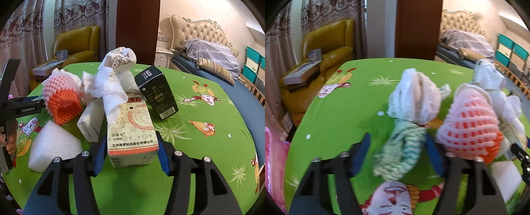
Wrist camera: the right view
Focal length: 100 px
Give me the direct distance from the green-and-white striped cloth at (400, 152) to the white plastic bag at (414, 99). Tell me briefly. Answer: 5.9 centimetres
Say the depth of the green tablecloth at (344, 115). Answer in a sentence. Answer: That's 16.1 centimetres.
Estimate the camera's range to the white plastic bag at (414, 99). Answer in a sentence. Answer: I'd estimate 11.1 centimetres.
